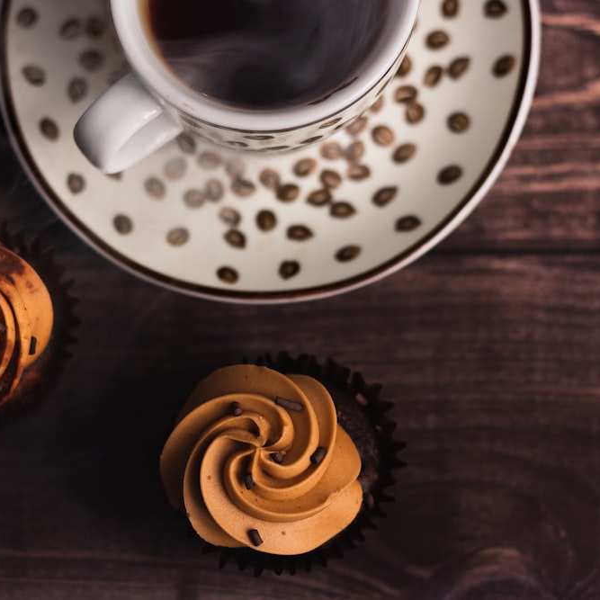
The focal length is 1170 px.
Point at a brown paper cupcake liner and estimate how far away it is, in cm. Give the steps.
Location: (369, 481)
Opposite edges: (295, 573), (360, 373)
Apparent size = sqrt((360 - 295)^2 + (573 - 373)^2) = 210 px
Real size ≈ 6.3 cm
Depth = focal length * real size / apparent size = 1170 * 6.3 / 210 = 35.1 cm
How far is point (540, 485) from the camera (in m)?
0.363
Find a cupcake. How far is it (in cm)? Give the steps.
Location: (281, 461)
Opposite edges: (164, 487), (390, 436)
Apparent size = sqrt((390 - 164)^2 + (487 - 436)^2) = 232 px
Real size ≈ 6.5 cm
Depth = focal length * real size / apparent size = 1170 * 6.5 / 232 = 32.8 cm
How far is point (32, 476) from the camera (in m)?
0.366
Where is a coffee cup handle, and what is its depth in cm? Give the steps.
Location: (123, 126)
Opposite edges: (81, 151), (160, 104)
Apparent size = sqrt((160 - 81)^2 + (151 - 104)^2) = 92 px
Real size ≈ 2.3 cm
Depth = focal length * real size / apparent size = 1170 * 2.3 / 92 = 29.2 cm
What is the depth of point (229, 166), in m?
0.347
